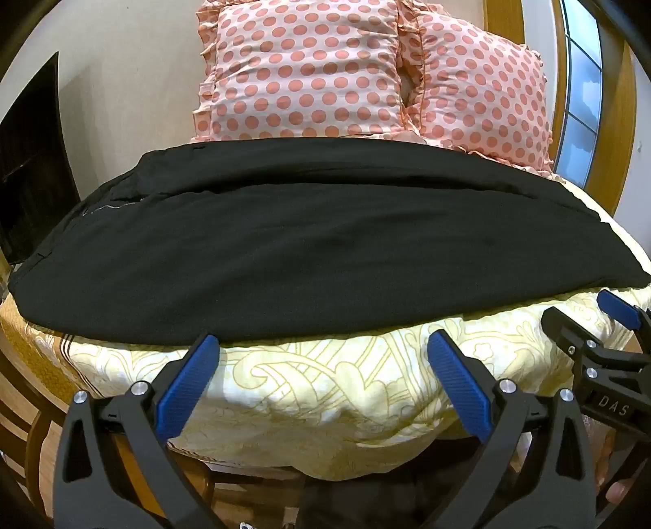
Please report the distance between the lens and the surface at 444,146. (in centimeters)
Maybe 44 cm.

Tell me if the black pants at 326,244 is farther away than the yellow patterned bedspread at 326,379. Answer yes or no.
Yes.

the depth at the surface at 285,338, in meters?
The depth is 0.11 m.

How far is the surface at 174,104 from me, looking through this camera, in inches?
Its depth is about 19 in.

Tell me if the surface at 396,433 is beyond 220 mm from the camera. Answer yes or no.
No.

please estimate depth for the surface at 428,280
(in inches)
That's 5 in.

